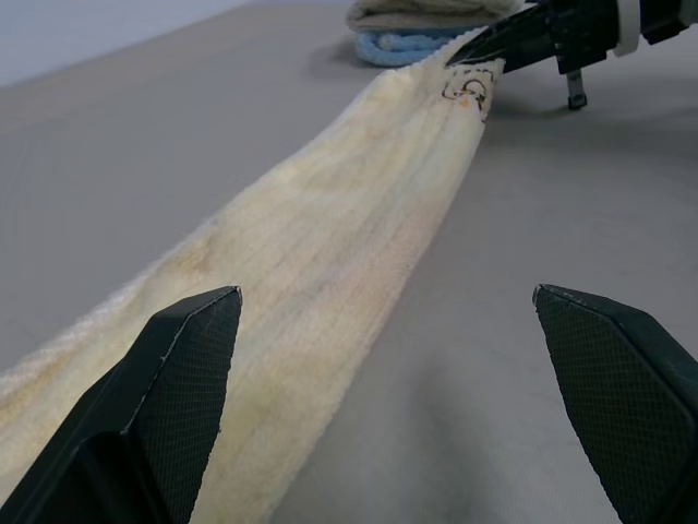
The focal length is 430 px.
Operator: Which sits in front relative to the camera, point (263, 403) or point (214, 243)?
Robot: point (263, 403)
Operator: For the log: distance between point (402, 83) and point (214, 243)? No need to be exact. Don't use digits.
Robot: eighteen centimetres
Operator: Compute the depth of point (348, 361) in camera coordinates. No need to be exact. Don't use digits.
Robot: sixteen centimetres
Operator: What's the z-distance of point (74, 341) from the camera? No need to be exact. Don't use digits.
Robot: eighteen centimetres
